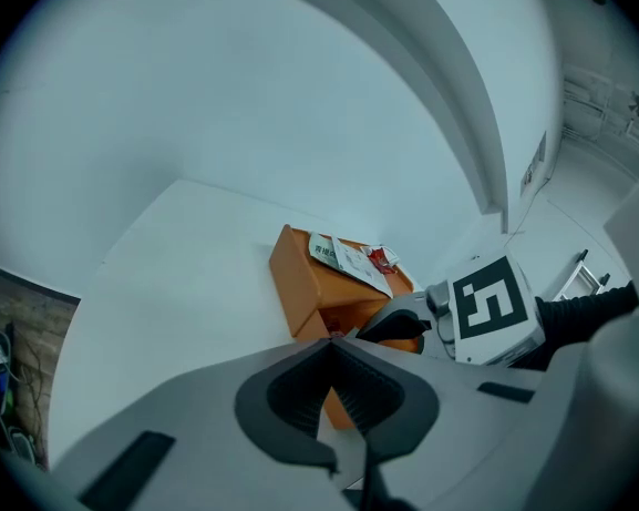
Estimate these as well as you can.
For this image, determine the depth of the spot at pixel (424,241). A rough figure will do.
93 cm
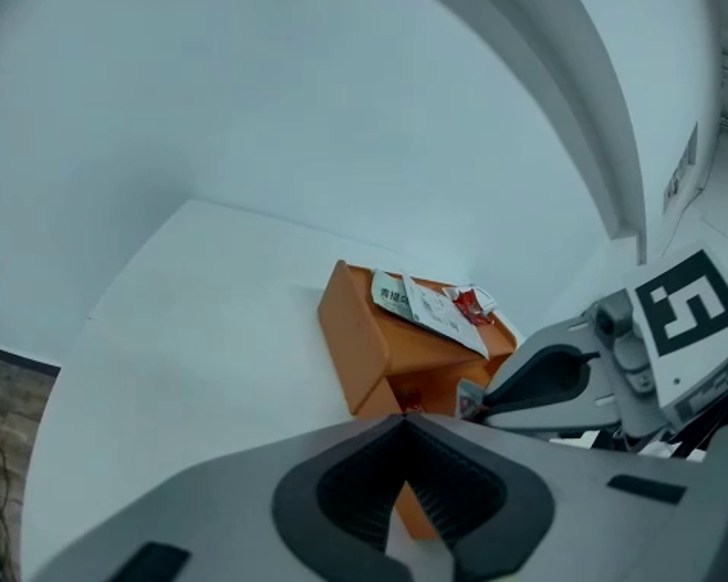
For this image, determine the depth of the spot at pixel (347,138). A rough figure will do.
43 cm
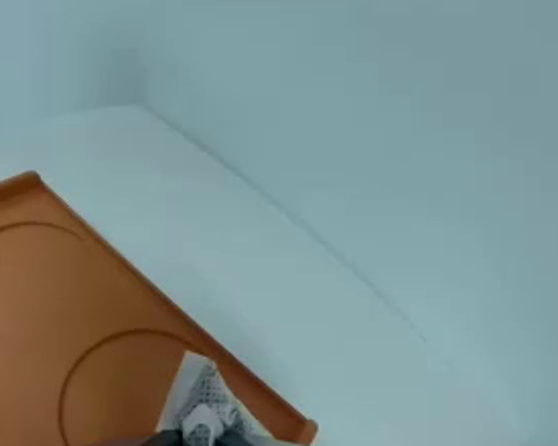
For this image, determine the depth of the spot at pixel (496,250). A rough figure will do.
31 cm
